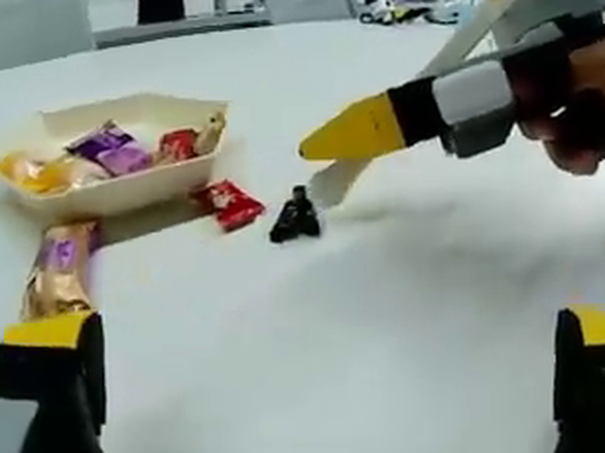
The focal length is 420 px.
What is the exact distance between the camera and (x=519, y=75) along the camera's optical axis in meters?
0.153

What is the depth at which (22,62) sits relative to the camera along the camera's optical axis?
3.041 feet

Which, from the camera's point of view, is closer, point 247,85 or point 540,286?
point 540,286

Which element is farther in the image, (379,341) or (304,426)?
(379,341)

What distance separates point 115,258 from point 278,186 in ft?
0.412

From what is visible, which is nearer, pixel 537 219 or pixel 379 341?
pixel 379 341

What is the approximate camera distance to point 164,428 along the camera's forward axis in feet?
0.438

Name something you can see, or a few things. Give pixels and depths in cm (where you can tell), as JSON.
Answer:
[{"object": "beige container", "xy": [113, 178]}, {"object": "longer purple-and-gold wrapped bar", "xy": [60, 266], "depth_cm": 18.1}, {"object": "red wrapped snack", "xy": [223, 203], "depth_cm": 24.9}, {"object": "white table", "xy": [339, 353], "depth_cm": 16.6}]

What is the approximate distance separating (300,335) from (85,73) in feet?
2.390

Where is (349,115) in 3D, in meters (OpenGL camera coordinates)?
(0.021, 0.049, -0.178)

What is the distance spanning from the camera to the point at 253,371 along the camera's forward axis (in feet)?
0.521

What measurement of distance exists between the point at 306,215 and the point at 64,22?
1.175 meters

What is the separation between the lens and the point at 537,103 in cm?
16.1

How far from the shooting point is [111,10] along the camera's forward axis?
197.7cm

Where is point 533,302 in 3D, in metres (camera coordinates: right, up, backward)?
(0.109, -0.042, -0.178)

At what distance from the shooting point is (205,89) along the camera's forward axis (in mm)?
529

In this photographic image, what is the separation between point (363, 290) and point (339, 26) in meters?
1.175

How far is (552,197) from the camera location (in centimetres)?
25.8
